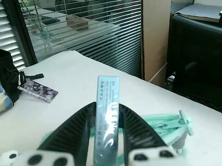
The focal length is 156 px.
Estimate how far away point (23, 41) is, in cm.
56.9
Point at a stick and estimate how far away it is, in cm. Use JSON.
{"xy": [107, 103], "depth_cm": 12.6}
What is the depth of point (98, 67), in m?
0.588
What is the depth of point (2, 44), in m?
0.536
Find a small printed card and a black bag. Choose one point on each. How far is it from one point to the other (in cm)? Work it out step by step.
Small printed card: pixel (38, 90), depth ≈ 45.2 cm
Black bag: pixel (7, 81), depth ≈ 39.8 cm
Difference in the image plane ≈ 5.9 cm
Depth difference = 45.2 − 39.8 = 5.4 cm
Straight-line distance = √(difference in the image plane² + depth difference²) = √(5.9² + 5.4²) = 8.0 cm
